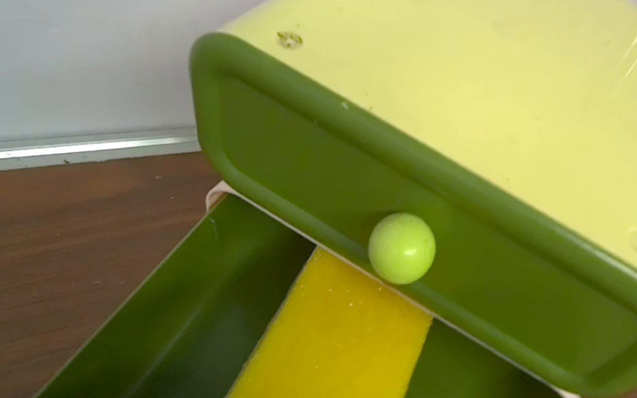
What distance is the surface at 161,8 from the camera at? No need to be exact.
I'd estimate 15 in.

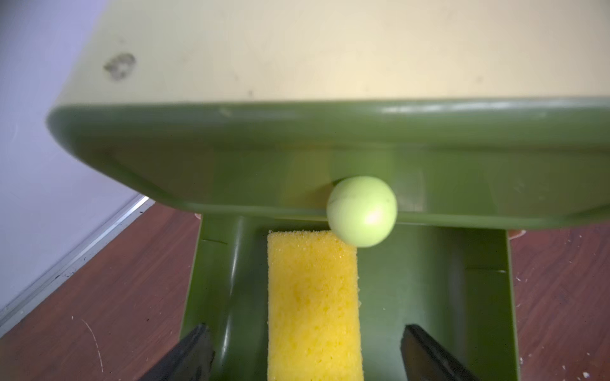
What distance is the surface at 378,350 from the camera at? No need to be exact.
I'd estimate 6 in.

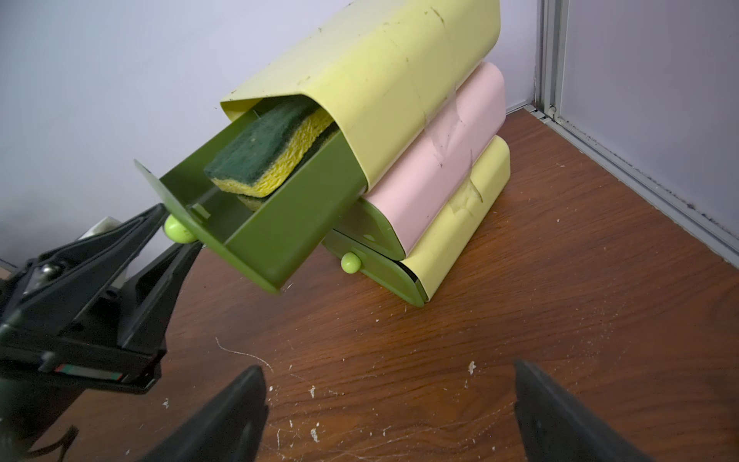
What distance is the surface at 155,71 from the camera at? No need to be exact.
I'd estimate 16 in.

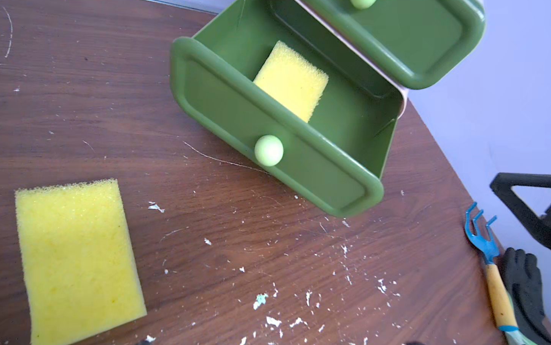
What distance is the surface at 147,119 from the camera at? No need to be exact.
I'd estimate 12 in.

